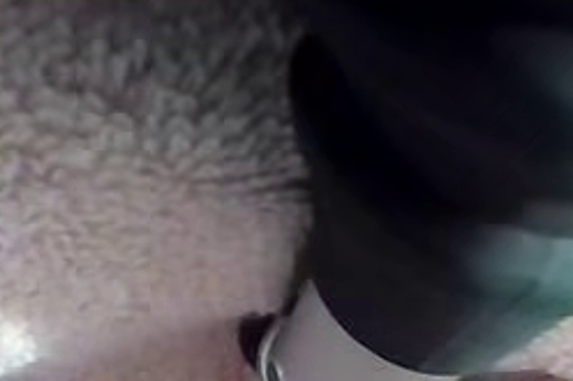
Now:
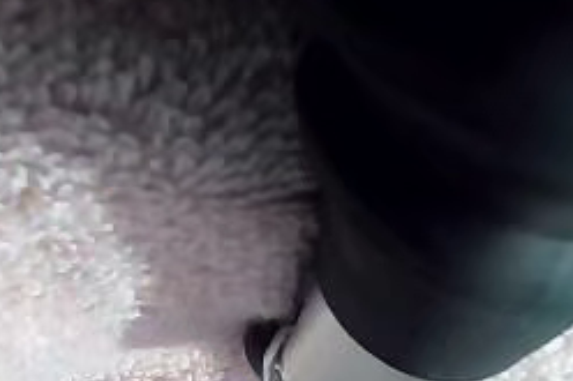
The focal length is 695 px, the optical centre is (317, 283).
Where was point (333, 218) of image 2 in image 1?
on the gripper
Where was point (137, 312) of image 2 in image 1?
moved
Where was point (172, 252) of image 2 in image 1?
moved
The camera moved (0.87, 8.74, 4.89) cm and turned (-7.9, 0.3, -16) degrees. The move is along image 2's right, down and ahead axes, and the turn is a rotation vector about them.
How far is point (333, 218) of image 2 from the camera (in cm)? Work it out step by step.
In image 1: it moves with the camera, so can't triangulate
Depth ≈ 7.5 cm
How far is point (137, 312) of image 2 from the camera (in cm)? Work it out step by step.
In image 1: it moved, so can't triangulate
Depth ≈ 9.8 cm
